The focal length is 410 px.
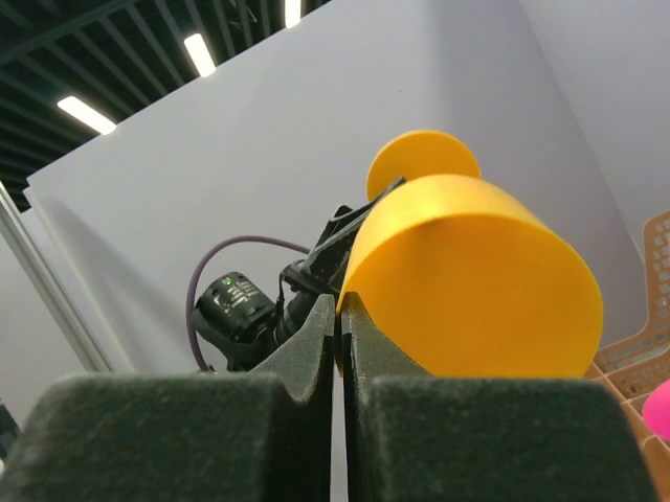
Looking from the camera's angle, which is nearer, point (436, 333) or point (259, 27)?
point (436, 333)

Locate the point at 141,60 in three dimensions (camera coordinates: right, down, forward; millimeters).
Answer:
(-1256, -1233, 2550)

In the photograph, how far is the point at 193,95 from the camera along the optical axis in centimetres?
81.2

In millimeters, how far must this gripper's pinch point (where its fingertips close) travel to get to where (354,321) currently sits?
39

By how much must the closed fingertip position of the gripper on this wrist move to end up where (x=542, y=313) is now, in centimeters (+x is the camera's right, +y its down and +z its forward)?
(7.8, 0.6, 0.6)

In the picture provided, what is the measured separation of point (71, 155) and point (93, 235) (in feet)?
0.548

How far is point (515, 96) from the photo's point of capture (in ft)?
2.669

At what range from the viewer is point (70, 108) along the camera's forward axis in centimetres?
261.5

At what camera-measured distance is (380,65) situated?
0.810 meters

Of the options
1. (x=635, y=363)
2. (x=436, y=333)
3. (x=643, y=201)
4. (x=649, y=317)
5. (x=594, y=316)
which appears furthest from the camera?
(x=643, y=201)

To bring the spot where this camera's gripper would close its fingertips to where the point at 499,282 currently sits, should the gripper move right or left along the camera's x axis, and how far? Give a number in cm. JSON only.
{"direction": "right", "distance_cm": 6.5}

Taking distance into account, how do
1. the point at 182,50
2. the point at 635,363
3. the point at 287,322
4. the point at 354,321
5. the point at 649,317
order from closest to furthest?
the point at 354,321 < the point at 287,322 < the point at 635,363 < the point at 649,317 < the point at 182,50

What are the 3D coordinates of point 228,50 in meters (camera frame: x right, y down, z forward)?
(-0.796, -1.448, 2.866)

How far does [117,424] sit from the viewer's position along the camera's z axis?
3.2 cm

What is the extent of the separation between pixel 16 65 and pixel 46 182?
2093 mm

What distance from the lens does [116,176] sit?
82.0 cm

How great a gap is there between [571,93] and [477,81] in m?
0.181

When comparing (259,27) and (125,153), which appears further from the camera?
(259,27)

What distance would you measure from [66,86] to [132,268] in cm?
237.4

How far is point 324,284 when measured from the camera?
28.4 cm

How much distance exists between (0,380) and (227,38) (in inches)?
102.23

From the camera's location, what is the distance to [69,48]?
2.273 metres

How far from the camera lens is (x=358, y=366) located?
8.1 centimetres

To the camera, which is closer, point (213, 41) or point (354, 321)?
point (354, 321)

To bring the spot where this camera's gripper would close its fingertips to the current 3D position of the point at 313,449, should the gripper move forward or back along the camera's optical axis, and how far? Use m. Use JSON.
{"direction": "back", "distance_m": 0.090}

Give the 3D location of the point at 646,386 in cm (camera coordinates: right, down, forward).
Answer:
(49.9, 21.3, 66.5)

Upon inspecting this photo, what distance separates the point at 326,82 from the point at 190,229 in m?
0.401
